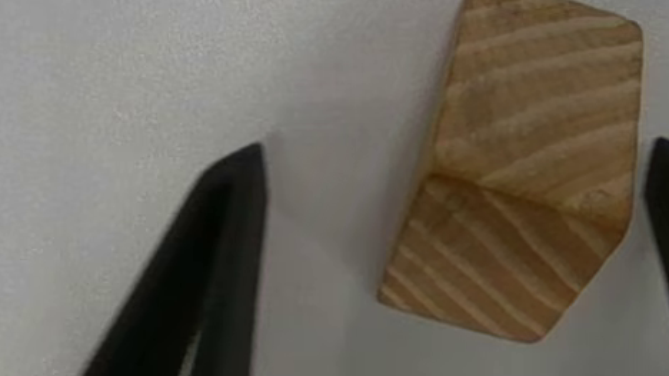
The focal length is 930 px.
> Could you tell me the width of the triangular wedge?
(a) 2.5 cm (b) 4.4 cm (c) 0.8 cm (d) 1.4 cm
(a)
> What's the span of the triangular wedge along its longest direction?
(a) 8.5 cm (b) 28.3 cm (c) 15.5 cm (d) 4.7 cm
(d)
